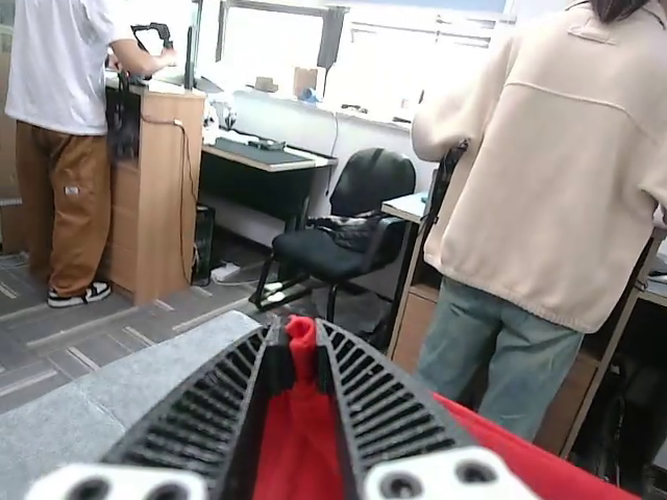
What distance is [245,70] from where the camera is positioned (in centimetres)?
289.0

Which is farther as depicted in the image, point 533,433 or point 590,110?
point 533,433

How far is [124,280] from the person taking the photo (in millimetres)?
2110

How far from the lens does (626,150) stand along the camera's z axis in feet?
2.840

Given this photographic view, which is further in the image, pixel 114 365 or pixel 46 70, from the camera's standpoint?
pixel 46 70

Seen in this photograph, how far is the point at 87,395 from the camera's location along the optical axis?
1.882 feet

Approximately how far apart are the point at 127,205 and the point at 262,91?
1.118 metres

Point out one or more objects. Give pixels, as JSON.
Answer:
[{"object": "red shirt", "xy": [300, 418]}]

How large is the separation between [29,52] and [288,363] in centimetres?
196.9

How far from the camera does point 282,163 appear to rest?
7.140 feet

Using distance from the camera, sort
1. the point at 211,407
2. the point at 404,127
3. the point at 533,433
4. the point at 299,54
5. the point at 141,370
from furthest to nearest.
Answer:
1. the point at 299,54
2. the point at 404,127
3. the point at 533,433
4. the point at 141,370
5. the point at 211,407

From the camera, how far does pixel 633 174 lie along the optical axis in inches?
34.84

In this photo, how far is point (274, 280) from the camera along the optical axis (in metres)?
2.447

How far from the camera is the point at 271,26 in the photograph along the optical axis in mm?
2740

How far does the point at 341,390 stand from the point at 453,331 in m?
1.082

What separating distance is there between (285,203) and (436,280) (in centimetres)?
122.3

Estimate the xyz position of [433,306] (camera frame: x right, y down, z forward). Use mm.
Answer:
(308, 170, 1323)

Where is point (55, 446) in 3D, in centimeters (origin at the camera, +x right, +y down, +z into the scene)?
(-27.7, 20.8, 49.3)
